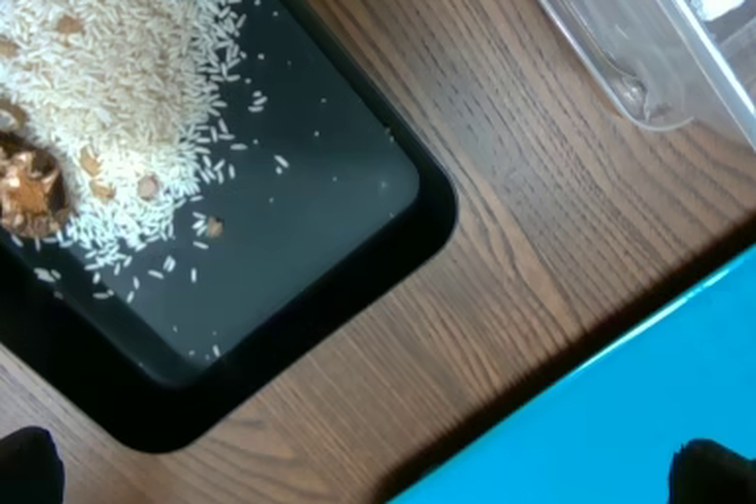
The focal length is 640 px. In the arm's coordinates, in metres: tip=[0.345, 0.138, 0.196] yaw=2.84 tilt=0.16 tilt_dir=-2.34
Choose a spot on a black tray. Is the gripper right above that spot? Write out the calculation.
Black tray: at (337, 225)
Spot straight below the gripper: (336, 174)
Error right in the image: about 0.000 m
Error up in the image: about -0.024 m
Image right, in the arm's axes = (cos(yaw), sin(yaw)) = (cos(2.84), sin(2.84)) = (-0.955, 0.297)
Image up, in the arm's axes = (-sin(yaw), cos(yaw)) = (-0.297, -0.955)
Move = error right * image right + error up * image up = 0.000 * (-0.955, 0.297) + (-0.024) * (-0.297, -0.955) = (0.007, 0.023) m
New position = tip + move = (0.345, 0.138) + (0.007, 0.023) = (0.352, 0.161) m
Distance to move = sqrt(0.007^2 + 0.023^2) = 0.024 m
Lined up (within 0.02 m)? 0.024 >= 0.02, so no
